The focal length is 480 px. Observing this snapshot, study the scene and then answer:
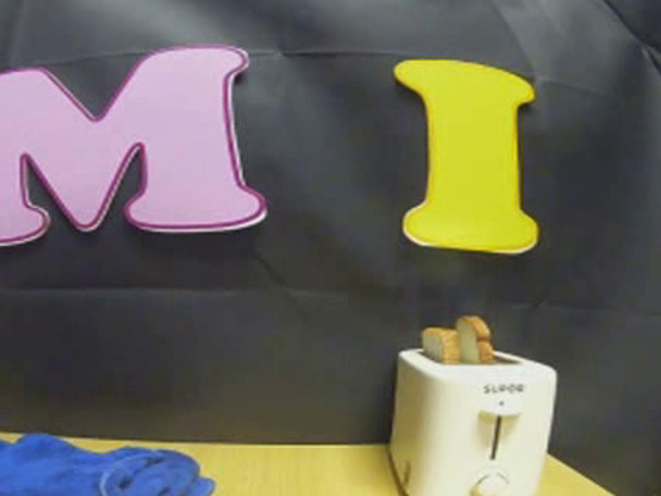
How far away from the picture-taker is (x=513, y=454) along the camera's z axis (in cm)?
37.3

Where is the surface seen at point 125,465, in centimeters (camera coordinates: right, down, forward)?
(-18.4, 22.4, 36.2)

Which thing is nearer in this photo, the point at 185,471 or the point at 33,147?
the point at 185,471

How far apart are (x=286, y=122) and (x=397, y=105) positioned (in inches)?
5.61

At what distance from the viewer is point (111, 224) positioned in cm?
49.7

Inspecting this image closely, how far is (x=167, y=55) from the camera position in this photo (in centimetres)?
49.6

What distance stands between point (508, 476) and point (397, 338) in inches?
9.38

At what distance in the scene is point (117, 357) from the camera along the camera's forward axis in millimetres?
510

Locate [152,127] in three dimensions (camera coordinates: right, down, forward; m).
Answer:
(-0.184, -0.166, 0.497)

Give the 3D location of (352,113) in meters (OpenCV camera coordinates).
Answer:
(0.039, -0.185, 0.540)

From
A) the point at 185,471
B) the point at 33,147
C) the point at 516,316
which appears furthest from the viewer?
the point at 516,316

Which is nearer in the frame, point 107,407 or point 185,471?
point 185,471

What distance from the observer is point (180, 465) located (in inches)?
16.32

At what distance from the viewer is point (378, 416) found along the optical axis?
569 millimetres

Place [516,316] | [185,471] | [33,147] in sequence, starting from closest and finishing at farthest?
[185,471], [33,147], [516,316]

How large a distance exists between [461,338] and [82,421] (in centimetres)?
48.1

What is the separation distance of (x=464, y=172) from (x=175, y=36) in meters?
0.38

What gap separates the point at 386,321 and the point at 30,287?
431 mm

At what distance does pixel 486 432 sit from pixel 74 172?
1.710 feet

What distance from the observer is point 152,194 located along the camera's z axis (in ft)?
1.65

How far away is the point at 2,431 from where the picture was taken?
19.19 inches

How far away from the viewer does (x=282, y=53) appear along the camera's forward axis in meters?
0.52
